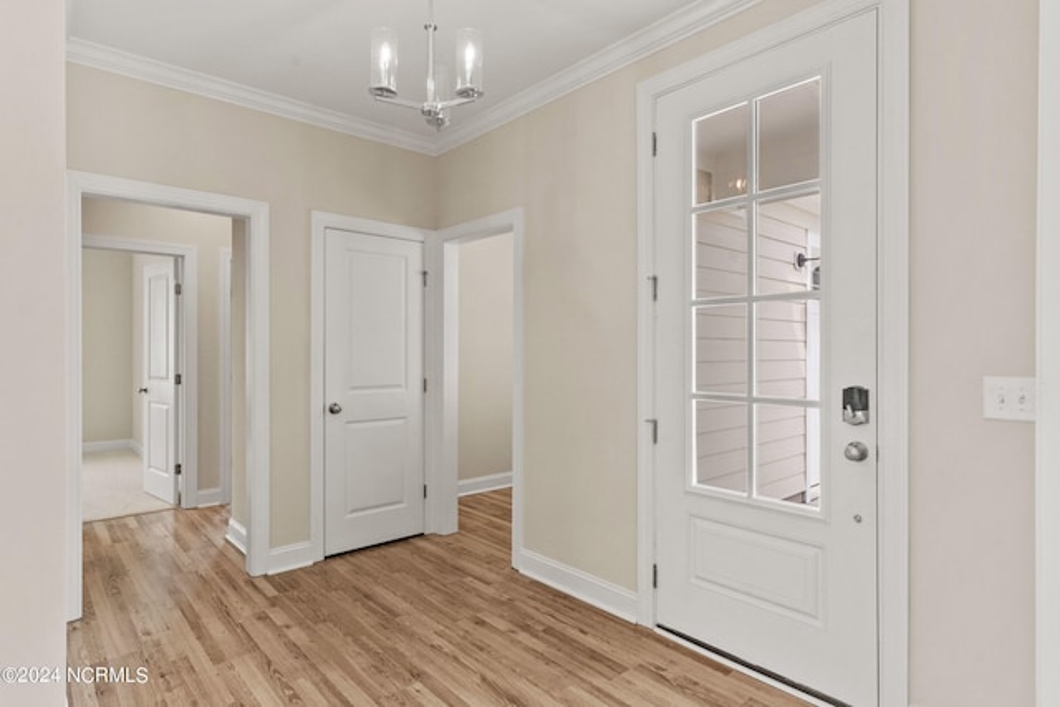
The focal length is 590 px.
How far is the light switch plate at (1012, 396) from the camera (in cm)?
169.2
